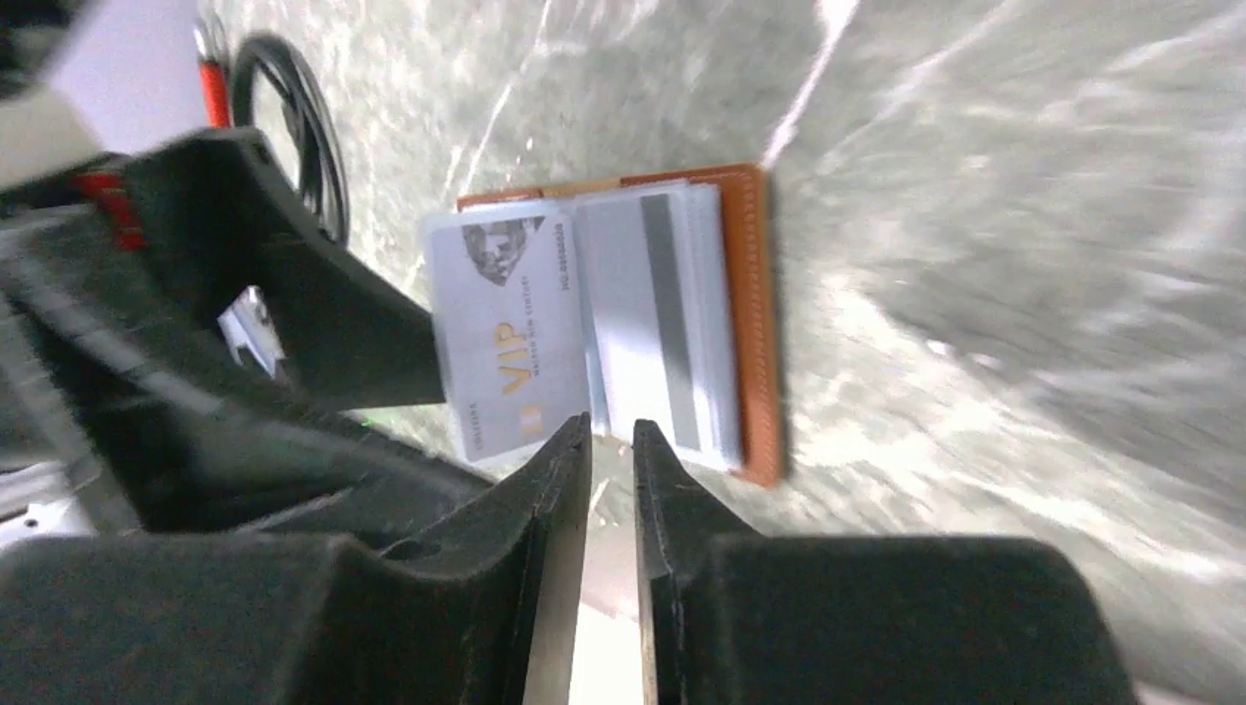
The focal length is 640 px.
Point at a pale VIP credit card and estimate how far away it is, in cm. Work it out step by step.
Pixel: (500, 250)
Edges: (493, 209), (527, 446)
Apparent size = √((527 − 493)² + (446 − 209)²) = 239 px
Real size ≈ 9.1 cm
Distance from the camera = focal length × real size ÷ apparent size = 640 × 9.1 ÷ 239 = 24.4 cm
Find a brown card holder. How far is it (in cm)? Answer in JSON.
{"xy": [738, 179], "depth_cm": 18.9}
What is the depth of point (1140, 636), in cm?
15.1
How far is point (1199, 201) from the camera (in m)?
0.123
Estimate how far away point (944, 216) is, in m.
0.156
